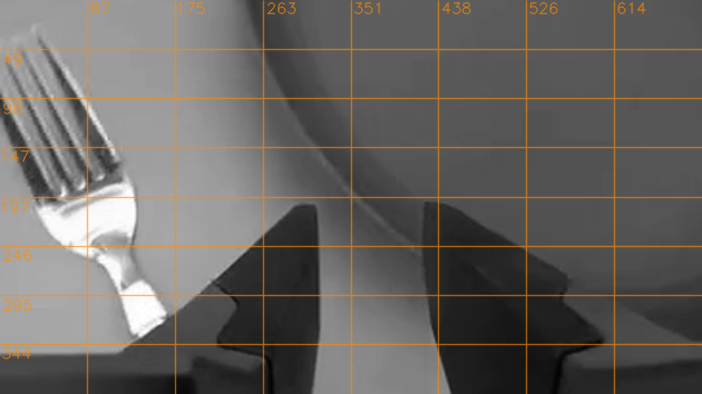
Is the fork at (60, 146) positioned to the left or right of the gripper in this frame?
left
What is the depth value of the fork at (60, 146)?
19.1 cm
